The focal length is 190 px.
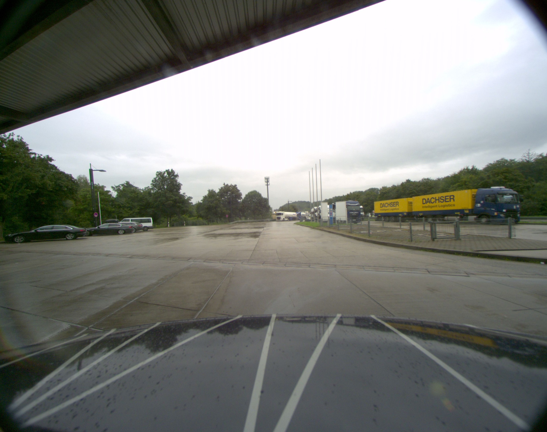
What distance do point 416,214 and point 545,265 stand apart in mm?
27715

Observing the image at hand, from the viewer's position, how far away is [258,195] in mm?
65076

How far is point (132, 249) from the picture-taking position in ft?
36.1

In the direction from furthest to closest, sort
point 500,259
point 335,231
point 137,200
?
point 137,200 → point 335,231 → point 500,259

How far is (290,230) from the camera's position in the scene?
2161 cm

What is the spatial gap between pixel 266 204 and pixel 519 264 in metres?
61.0

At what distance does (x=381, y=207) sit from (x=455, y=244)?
99.9ft

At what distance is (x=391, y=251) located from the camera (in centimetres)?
828

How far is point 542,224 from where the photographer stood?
59.9 ft

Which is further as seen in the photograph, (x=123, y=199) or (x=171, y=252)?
(x=123, y=199)

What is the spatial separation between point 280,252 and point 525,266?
24.6ft

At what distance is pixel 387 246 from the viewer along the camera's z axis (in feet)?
29.7

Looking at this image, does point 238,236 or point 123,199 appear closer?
point 238,236

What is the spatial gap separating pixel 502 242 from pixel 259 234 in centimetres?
1471

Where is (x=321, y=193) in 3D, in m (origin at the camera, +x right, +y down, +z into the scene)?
(7.15, -3.69, 29.05)

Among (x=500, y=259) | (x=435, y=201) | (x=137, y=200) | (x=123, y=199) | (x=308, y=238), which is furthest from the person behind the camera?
(x=137, y=200)

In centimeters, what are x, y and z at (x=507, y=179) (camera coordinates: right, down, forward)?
(4328, -722, 3573)

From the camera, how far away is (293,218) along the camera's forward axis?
76.1 m

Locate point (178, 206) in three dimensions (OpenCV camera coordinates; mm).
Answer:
(-23593, -2824, 47143)

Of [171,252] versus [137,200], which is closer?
[171,252]

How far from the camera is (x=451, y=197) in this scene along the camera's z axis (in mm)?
23783

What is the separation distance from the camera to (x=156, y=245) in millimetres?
12219

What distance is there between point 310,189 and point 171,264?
3203 centimetres
